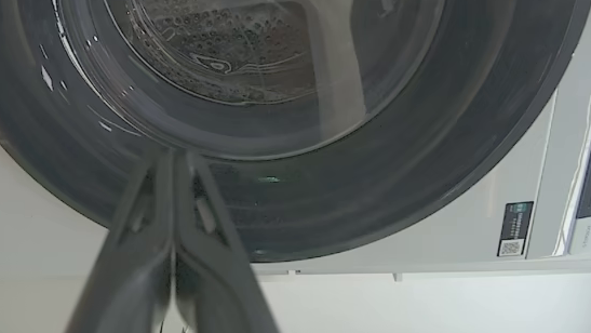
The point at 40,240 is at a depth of 0.499 m.
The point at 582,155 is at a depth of 0.470 m.
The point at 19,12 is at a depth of 0.346 m.
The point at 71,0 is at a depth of 0.391 m.
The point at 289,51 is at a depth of 0.438 m.
